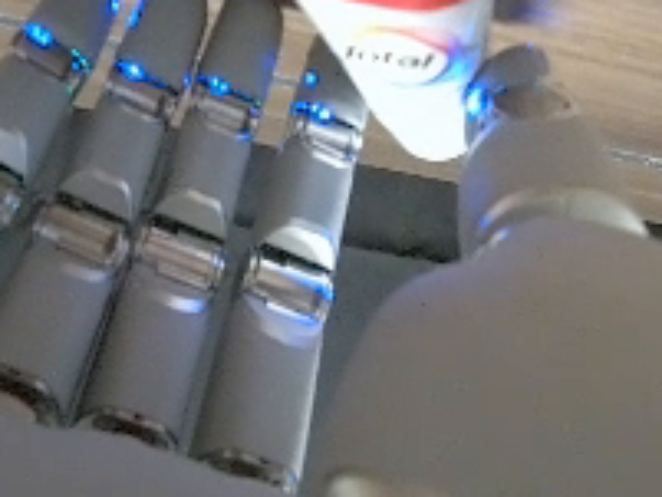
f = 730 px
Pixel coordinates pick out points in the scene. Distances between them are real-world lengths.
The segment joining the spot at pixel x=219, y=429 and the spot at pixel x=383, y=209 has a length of 54.1 centimeters.
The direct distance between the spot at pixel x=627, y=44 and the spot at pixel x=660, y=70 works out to 2.1 centimeters.
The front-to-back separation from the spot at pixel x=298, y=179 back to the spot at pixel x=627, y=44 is 2.1 centimeters.
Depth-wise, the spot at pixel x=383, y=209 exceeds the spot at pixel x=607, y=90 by 44.9 centimeters.
